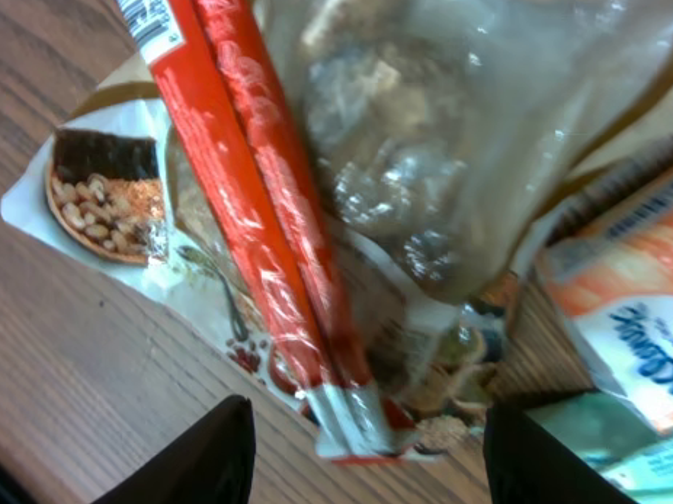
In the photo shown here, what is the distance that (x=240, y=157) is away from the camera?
0.330 ft

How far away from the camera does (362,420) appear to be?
108mm

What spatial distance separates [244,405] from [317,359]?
21mm

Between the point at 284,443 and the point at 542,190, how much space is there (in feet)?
0.448

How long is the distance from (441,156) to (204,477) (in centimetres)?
8.0

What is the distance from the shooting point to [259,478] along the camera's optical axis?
19.6 centimetres

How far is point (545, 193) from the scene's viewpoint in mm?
113

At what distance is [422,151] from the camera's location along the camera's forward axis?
0.109 m

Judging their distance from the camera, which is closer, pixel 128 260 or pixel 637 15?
pixel 637 15

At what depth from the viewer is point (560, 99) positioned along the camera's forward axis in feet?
0.343

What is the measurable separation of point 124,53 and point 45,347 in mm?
131

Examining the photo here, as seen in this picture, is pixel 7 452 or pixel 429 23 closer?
pixel 429 23

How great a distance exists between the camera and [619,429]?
0.401ft

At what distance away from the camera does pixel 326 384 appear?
0.108m

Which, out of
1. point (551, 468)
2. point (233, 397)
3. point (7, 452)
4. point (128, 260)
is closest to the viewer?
point (551, 468)

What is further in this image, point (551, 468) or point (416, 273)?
point (416, 273)

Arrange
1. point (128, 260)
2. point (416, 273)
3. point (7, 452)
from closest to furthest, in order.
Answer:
point (416, 273) < point (128, 260) < point (7, 452)

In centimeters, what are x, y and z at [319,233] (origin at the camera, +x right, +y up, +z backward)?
(-0.4, 0.4, -10.4)

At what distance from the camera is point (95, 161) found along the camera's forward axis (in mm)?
133

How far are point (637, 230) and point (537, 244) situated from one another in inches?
1.01

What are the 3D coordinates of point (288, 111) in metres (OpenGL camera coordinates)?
(-0.010, 0.031, -0.103)

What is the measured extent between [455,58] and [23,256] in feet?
0.611

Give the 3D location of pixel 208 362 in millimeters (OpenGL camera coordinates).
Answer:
(-49, -43, -187)
